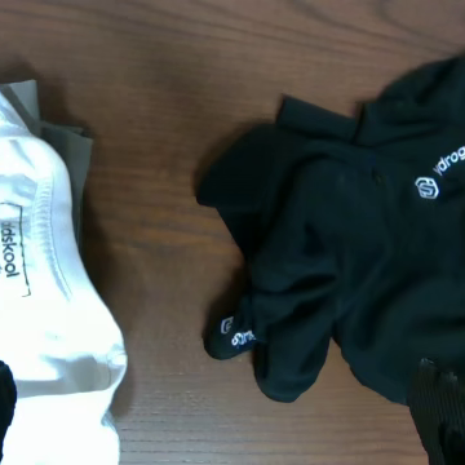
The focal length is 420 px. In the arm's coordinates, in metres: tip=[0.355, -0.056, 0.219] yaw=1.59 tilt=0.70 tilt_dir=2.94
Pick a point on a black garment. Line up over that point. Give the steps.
Black garment: pixel (424, 217)
Going straight down, the gripper lands at: (155, 343)
Error right in the image ≈ 0.232 m
Error up in the image ≈ 0.109 m
Image right, in the arm's axes = (cos(yaw), sin(yaw)) = (cos(1.59), sin(1.59)) = (-0.019, 1.000)
Image up, in the arm's axes = (-sin(yaw), cos(yaw)) = (-1.000, -0.019)
Move = error right × image right + error up × image up = 0.232 × (-0.019, 1.000) + 0.109 × (-1.000, -0.019) = (-0.113, 0.230) m
Target = tip + move = (0.355, -0.056) + (-0.113, 0.230) = (0.242, 0.174) m
Length of the move = √((-0.113)² + 0.230²) = 0.256 m
Lined up to begin with (within 0.02 m)? 0.256 ≥ 0.02, so no
